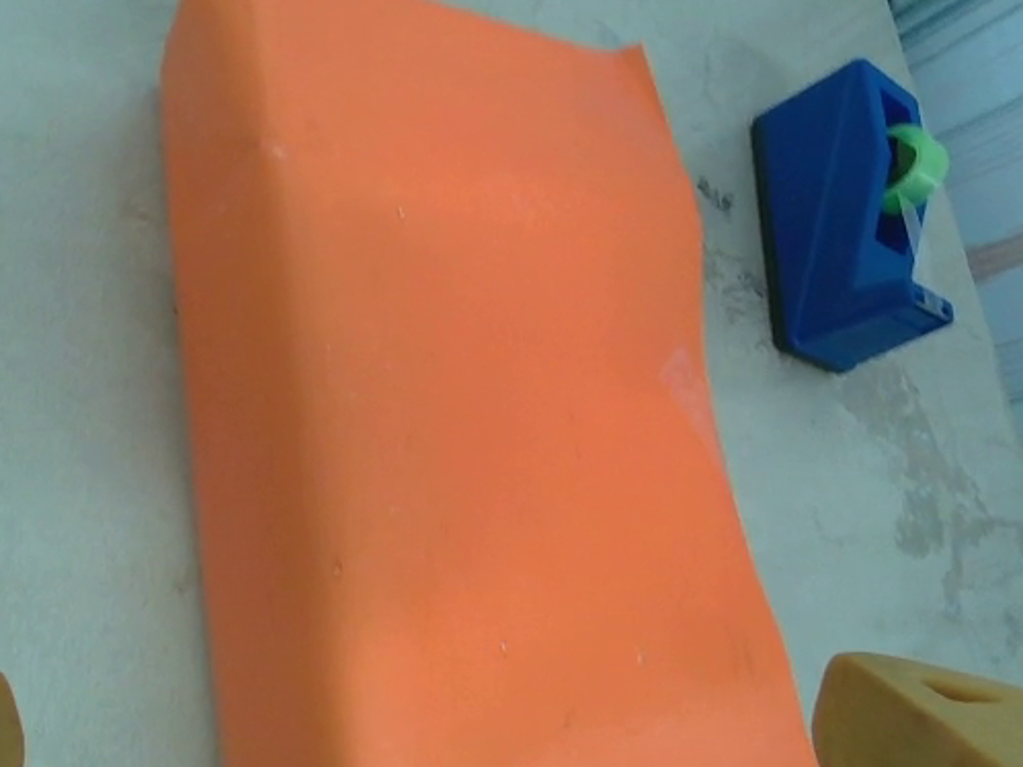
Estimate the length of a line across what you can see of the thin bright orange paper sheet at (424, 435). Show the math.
Actual size ≈ 15.9 cm
Edges: (194, 459), (710, 407)
Apparent size = sqrt((710 - 194)^2 + (459 - 407)^2) = 519 px
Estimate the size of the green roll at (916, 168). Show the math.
Actual size ≈ 4.0 cm
Edges: (914, 205), (919, 127)
Apparent size = sqrt((919 - 914)^2 + (205 - 127)^2) = 78 px
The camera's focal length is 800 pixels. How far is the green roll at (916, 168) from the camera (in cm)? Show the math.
Depth = focal length * actual size / apparent size = 800 * 4.0 / 78 = 41.0 cm
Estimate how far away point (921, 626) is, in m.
0.43
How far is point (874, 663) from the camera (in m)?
0.09
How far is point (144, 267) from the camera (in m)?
0.24
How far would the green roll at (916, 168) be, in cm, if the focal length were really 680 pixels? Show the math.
Depth = focal length * actual size / apparent size = 680 * 4.0 / 78 = 34.9 cm
